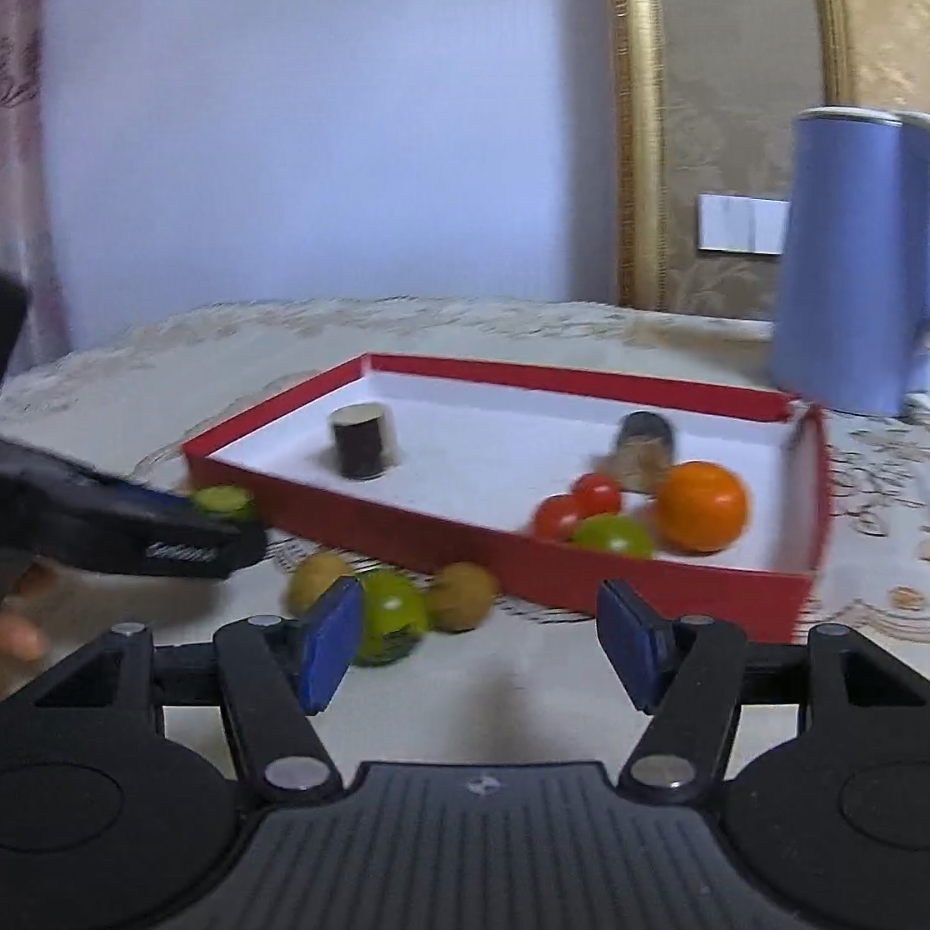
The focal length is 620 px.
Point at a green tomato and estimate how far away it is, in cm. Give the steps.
Position in the image: (393, 605)
Edges: (391, 662), (395, 572)
Size in the image = √((395 − 391)² + (662 − 572)²) = 90 px
True size ≈ 3.2 cm
Depth = focal length × true size ÷ size in the image = 620 × 3.2 ÷ 90 = 22.0 cm
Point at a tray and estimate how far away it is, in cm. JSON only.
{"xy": [490, 439], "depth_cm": 38.5}
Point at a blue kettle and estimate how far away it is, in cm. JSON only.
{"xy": [865, 300], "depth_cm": 38.3}
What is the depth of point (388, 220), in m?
1.050
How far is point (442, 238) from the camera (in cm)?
105.2
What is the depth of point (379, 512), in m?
0.254
